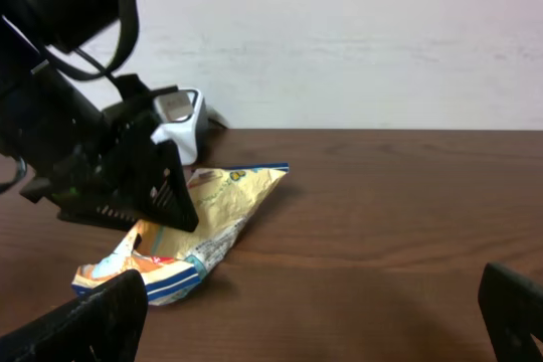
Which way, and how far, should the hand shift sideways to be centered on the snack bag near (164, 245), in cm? left 12.9
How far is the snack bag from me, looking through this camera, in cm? 29.0
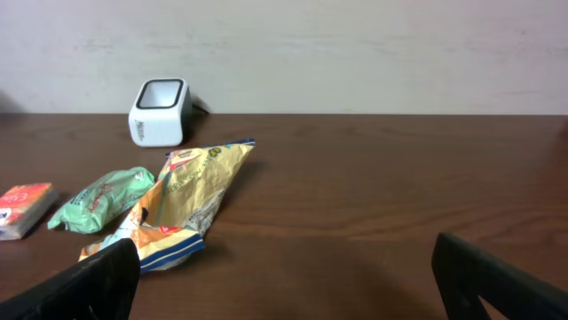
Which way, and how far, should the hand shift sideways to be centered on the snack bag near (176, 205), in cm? left 12.0
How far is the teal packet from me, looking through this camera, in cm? 34.7
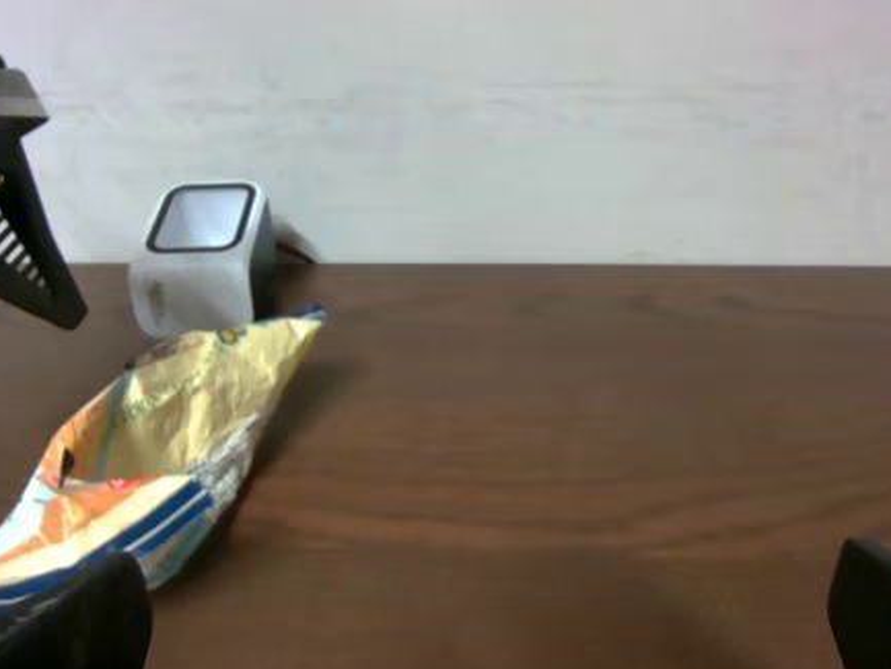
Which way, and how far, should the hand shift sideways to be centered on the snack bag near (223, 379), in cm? left 13.1
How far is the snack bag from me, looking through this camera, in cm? 33.8
